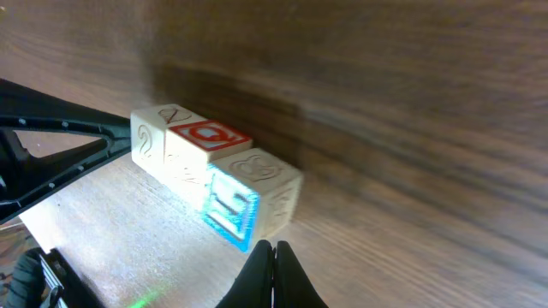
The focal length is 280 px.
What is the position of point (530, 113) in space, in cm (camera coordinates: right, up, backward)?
(7.0, 1.1, -7.5)

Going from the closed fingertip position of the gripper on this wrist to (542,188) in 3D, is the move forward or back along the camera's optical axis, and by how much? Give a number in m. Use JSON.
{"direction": "back", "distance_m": 0.018}

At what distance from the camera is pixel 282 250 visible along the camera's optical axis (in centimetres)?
8.2

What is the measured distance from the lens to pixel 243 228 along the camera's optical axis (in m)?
0.110

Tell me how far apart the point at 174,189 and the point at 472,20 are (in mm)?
129

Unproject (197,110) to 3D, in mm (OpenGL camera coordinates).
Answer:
(-42, 24, -159)

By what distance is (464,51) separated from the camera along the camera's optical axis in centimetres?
8.0

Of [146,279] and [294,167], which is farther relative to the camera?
[146,279]

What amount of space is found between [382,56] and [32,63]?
39.6 cm

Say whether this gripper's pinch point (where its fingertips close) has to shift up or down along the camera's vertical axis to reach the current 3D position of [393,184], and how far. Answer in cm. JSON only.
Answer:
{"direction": "up", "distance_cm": 2.3}

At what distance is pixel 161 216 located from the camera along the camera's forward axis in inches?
8.35

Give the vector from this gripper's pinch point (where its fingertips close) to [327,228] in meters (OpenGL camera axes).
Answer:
(0.025, 0.001, -0.028)

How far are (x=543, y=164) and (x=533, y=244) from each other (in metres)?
0.024

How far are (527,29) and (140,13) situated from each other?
186mm

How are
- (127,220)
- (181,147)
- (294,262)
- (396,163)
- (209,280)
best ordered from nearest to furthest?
(294,262), (396,163), (181,147), (209,280), (127,220)

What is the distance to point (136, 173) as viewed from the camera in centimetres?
22.1

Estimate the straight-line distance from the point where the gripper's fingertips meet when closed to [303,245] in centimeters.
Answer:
4.2

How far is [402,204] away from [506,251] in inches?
1.24

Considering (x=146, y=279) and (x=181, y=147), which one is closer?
(x=181, y=147)

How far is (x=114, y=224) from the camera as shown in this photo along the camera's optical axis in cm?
27.6

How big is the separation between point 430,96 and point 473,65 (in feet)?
0.044

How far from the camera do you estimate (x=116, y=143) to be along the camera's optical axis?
152 millimetres

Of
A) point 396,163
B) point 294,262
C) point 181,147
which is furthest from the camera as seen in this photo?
point 181,147

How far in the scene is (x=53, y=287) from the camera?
44.5 cm

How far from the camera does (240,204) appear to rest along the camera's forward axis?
0.351 ft

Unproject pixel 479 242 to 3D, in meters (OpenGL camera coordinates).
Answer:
(0.067, -0.029, -0.088)

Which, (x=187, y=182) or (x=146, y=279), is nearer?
(x=187, y=182)
